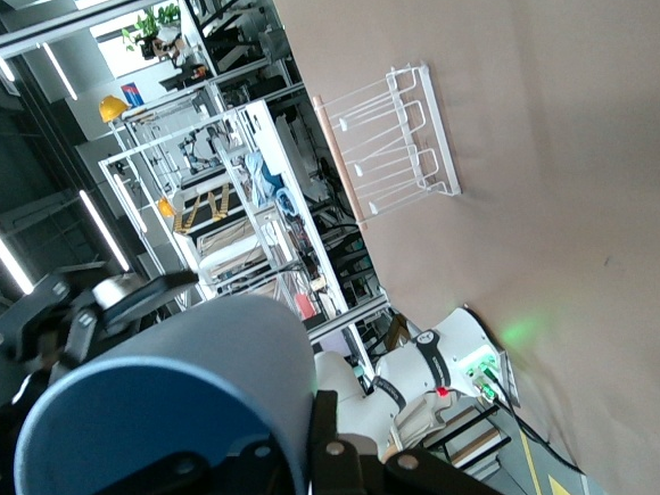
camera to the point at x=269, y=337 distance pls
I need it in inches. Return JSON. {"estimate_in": 6.0}
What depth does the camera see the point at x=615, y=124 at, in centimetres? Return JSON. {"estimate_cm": 43.3}
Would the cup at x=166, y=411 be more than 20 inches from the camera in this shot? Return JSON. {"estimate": false}
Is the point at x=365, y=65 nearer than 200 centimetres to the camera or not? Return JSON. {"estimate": true}
